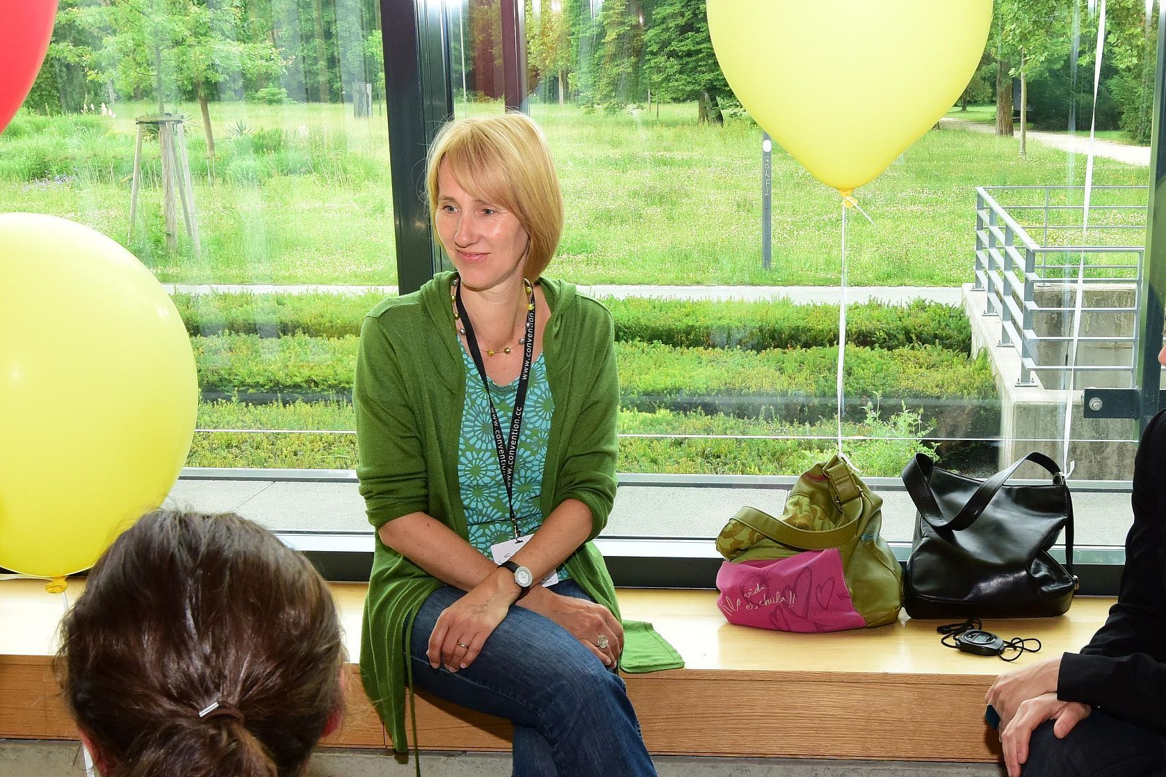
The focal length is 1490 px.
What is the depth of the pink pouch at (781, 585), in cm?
267.6
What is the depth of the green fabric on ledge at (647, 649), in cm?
255.1
